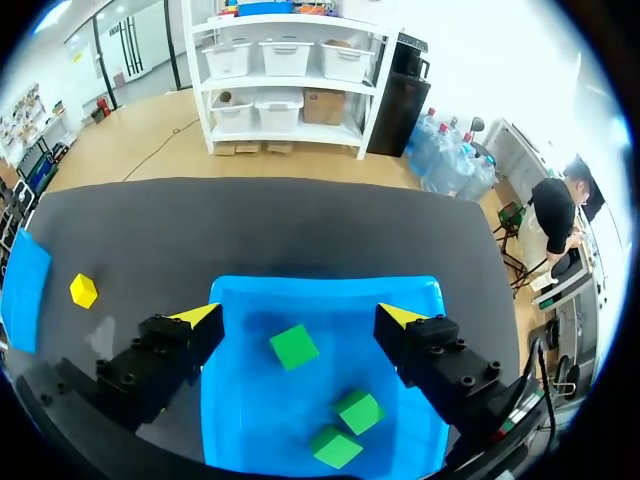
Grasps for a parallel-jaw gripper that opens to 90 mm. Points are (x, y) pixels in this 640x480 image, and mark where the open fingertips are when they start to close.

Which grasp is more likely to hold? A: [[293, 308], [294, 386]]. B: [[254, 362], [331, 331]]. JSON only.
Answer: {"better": "B", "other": "blocked"}

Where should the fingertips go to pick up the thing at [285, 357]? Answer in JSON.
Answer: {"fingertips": [[267, 360], [318, 333]]}

